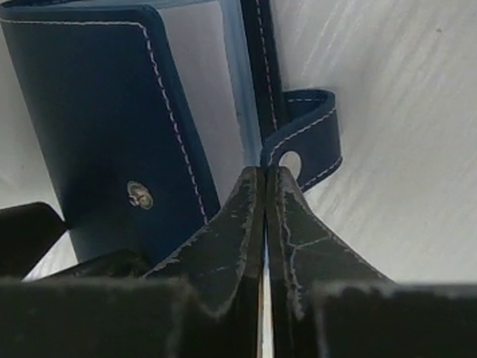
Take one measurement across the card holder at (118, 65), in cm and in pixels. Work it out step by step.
Real span ≈ 7.7 cm
Edge pixels: (40, 146), (278, 67)
Span in the image = sqrt((278 - 40)^2 + (146 - 67)^2) = 251 px
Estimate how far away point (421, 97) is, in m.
0.18
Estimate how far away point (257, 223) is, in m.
0.10
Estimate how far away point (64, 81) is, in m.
0.16
